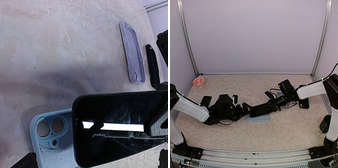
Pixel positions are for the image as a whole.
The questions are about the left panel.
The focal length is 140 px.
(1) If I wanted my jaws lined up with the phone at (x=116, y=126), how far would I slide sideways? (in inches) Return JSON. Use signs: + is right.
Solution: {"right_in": 0.7}
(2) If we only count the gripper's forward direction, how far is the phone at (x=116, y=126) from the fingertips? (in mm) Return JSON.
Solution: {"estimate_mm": 41}
